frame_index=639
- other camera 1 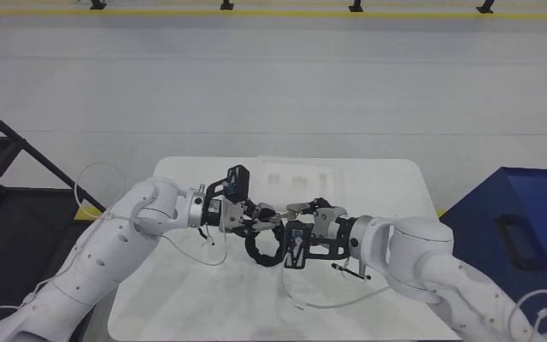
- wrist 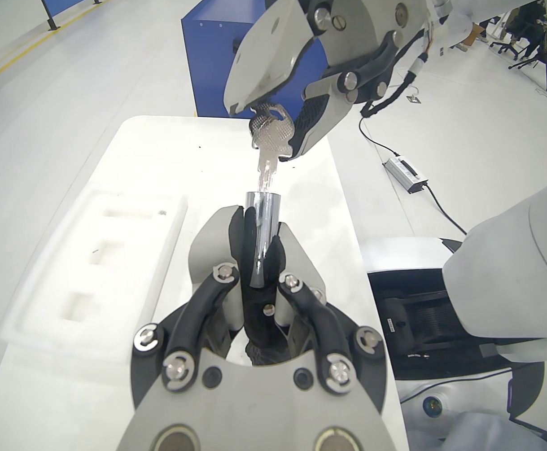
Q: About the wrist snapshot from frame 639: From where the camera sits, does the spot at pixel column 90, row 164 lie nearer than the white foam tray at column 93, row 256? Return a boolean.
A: False
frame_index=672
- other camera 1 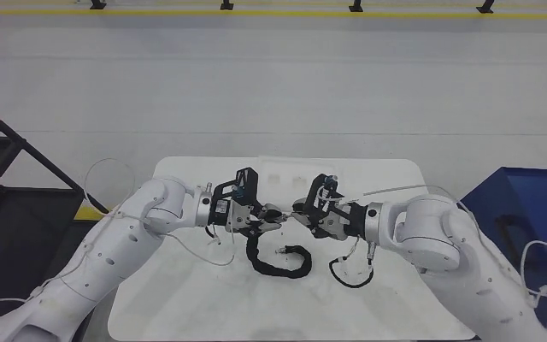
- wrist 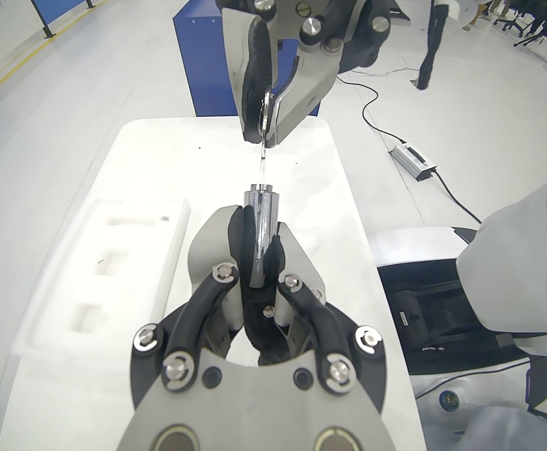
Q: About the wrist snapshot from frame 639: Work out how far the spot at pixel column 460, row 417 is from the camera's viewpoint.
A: Approx. 41.6 cm
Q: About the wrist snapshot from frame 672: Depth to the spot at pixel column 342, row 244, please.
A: Approx. 42.4 cm
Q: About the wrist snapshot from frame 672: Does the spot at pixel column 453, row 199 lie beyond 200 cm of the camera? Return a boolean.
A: False
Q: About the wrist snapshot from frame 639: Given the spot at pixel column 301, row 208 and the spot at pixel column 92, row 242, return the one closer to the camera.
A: The spot at pixel column 92, row 242
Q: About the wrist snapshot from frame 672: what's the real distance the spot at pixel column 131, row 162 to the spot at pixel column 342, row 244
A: Approx. 53.2 cm
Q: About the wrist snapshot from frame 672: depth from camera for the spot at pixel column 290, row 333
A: Approx. 8.7 cm
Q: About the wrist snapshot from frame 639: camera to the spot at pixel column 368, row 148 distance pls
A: Approx. 167.1 cm
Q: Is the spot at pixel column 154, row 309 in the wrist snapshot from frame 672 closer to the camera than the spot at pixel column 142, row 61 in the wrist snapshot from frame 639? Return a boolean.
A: True
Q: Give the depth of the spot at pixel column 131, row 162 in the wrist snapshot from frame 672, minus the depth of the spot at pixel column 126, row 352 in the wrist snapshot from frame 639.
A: 24.7 cm
